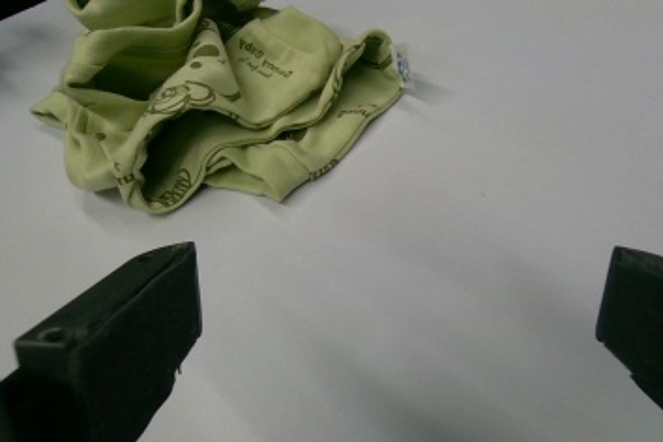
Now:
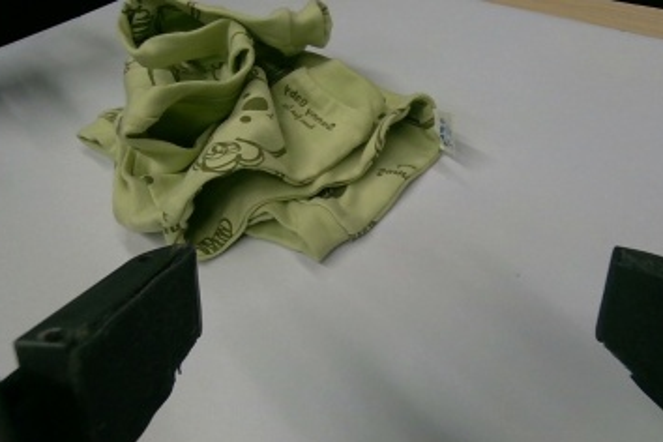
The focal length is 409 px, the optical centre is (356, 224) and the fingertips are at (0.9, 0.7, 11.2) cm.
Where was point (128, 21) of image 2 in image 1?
out of view
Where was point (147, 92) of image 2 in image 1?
[86, 39]
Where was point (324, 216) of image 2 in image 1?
[284, 155]
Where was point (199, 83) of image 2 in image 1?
[144, 29]
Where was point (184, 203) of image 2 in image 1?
[135, 148]
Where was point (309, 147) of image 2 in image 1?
[267, 94]
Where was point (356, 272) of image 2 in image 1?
[319, 208]
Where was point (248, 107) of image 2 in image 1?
[198, 54]
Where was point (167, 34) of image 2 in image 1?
out of view
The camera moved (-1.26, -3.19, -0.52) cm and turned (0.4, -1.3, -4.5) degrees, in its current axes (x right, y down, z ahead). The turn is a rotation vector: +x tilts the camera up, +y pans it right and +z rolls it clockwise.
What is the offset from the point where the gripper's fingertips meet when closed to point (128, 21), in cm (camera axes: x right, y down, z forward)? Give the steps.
Match in image 1: out of view, so can't triangulate
Depth by eye: about 26.5 cm
Right of the camera: about -15.0 cm
Down from the camera: about -13.3 cm
Offset = (right, down, depth) - fingertips = (-15.0, -13.3, 26.5) - (0.9, 0.7, 11.2) = (-15.9, -14.0, 15.3) cm
Would closing now pinch that exact spot? no
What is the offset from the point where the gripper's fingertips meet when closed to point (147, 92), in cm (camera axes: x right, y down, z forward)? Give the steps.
Match in image 1: (86, 39)
Lens distortion: small
Corrected for the turn = (86, 39) rotated by (-0.4, 1.3, 4.5) degrees = (115, 25)
Shift in y = 25 - 92 = -67 px
Pixels from centre = 25 - 224 = -199 px
Depth = (focal length * move down - pixels from centre * move ahead) / shift = (409 * (-3.19) - (-199) * (-0.52)) / (-67) = (-1304.71 - 103.48) / (-67) = -1408.19 / (-67) = 21.0 cm
Right of the camera = (x - centre x) * depth / focal length = (147 - 356) * 21.0 / 409 = -10.7 cm
Down from the camera = (y - centre y) * depth / focal length = (92 - 224) * 21.0 / 409 = -6.8 cm
Offset = (right, down, depth) - fingertips = (-10.7, -6.8, 21.0) - (0.9, 0.7, 11.2) = (-11.6, -7.5, 9.8) cm
Would closing now pinch that exact spot? no
